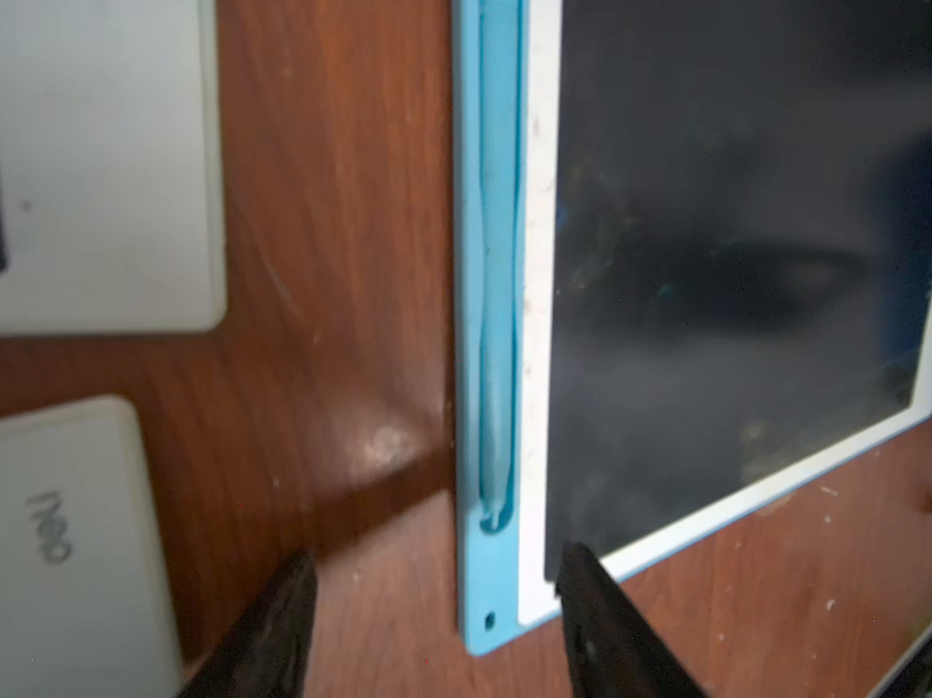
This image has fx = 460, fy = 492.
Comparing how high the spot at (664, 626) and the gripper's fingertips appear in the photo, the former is lower.
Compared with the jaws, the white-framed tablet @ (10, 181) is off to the left.
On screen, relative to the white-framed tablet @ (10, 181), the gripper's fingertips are lower.
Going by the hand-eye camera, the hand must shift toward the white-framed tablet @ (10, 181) up.
